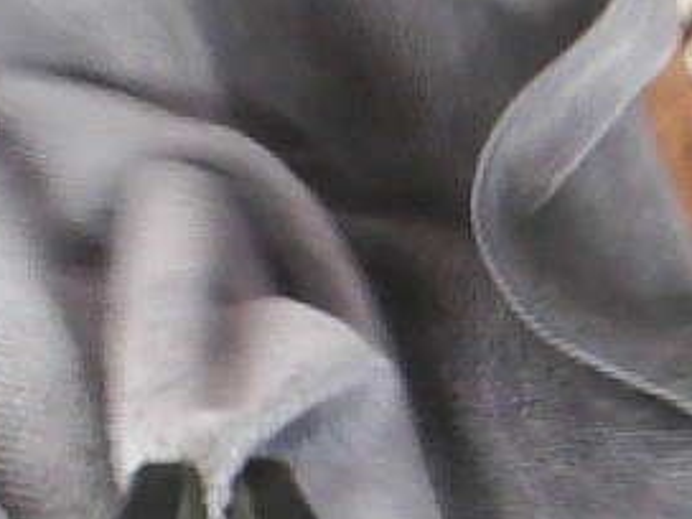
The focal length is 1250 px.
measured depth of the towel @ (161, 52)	0.27 m.
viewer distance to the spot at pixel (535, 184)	0.23 m.
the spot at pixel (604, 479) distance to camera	0.24 m.
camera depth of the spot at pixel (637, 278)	0.24 m.
